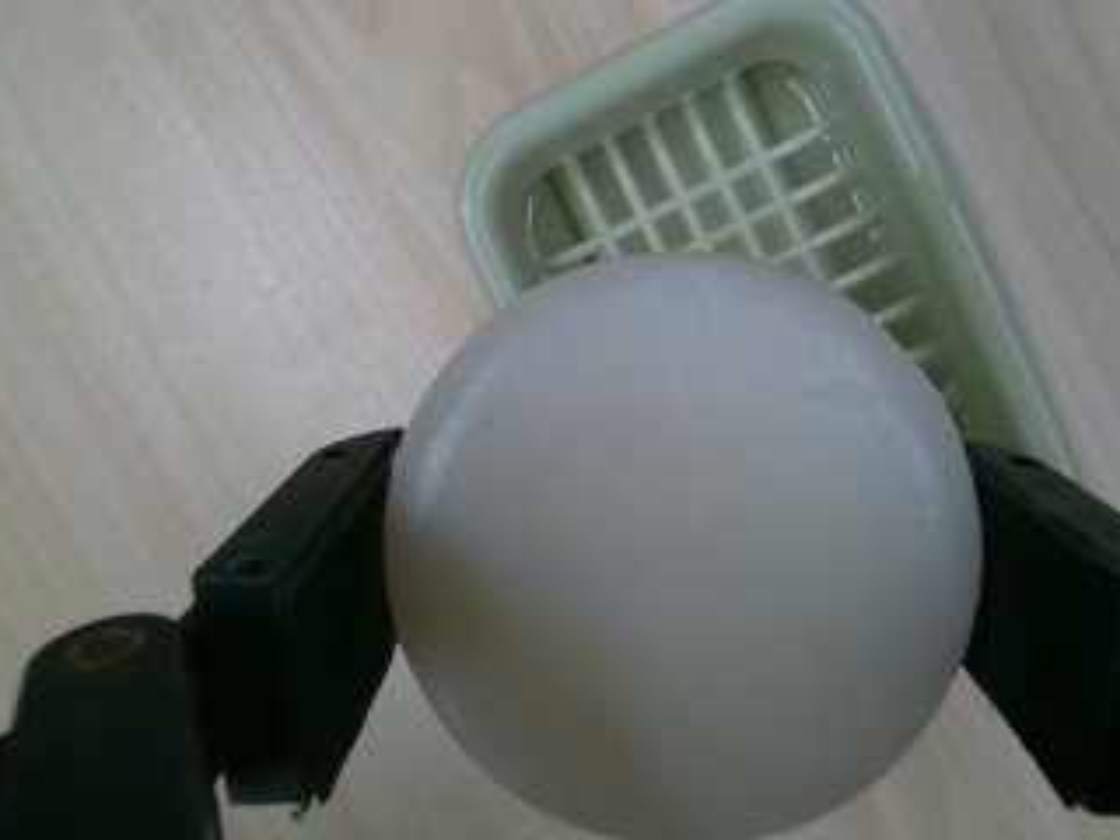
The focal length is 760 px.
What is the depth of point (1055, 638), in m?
0.074
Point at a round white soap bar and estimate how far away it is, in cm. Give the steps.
Position in the image: (680, 516)
Edge pixels: (386, 546), (978, 546)
Size in the image = 978 - 386 = 592 px
Physical size ~ 6.2 cm
Depth = focal length * physical size / size in the image = 760 * 6.2 / 592 = 8.0 cm
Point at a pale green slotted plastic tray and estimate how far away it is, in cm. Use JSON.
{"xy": [736, 141], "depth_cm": 14.7}
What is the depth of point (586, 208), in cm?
15.1
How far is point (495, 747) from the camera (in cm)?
8.2
